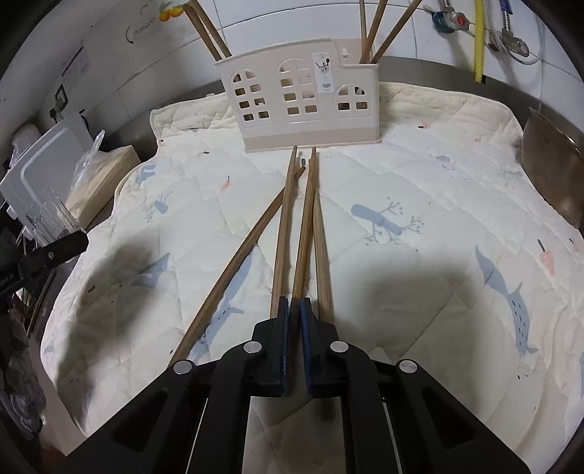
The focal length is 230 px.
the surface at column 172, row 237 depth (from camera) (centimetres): 21
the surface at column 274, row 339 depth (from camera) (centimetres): 9
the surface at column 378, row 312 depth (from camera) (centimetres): 12
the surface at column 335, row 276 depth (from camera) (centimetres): 14
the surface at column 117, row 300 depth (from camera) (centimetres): 17
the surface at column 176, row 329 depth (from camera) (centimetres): 14
